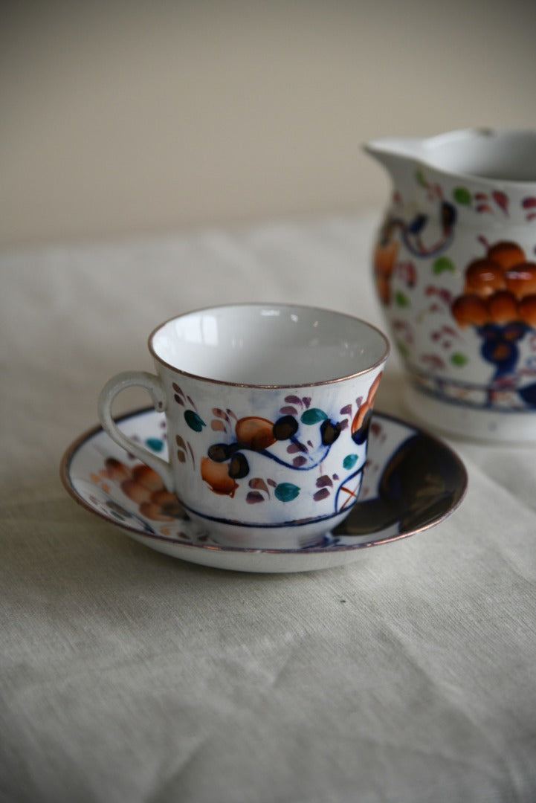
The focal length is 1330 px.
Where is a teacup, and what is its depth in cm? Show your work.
Location: (260, 417)
Edges: (157, 328), (354, 501)
Size in the image = √((354 − 157)² + (501 − 328)²) = 262 px
Actual size ≈ 9.0 cm
Distance from the camera = focal length × actual size / size in the image = 1330 × 9.0 / 262 = 45.7 cm
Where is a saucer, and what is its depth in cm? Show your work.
Location: (375, 517)
Edges: (70, 494), (462, 498)
Size in the image = √((462 − 70)² + (498 − 494)²) = 392 px
Actual size ≈ 14.2 cm
Distance from the camera = focal length × actual size / size in the image = 1330 × 14.2 / 392 = 48.2 cm
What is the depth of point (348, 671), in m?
0.407
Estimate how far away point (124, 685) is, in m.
0.399
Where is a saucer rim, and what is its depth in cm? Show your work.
Location: (265, 551)
Edges: (66, 490), (461, 502)
Size in the image = √((461 − 66)² + (502 − 490)²) = 395 px
Actual size ≈ 13.6 cm
Distance from the camera = focal length × actual size / size in the image = 1330 × 13.6 / 395 = 45.8 cm
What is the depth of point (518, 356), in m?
0.540
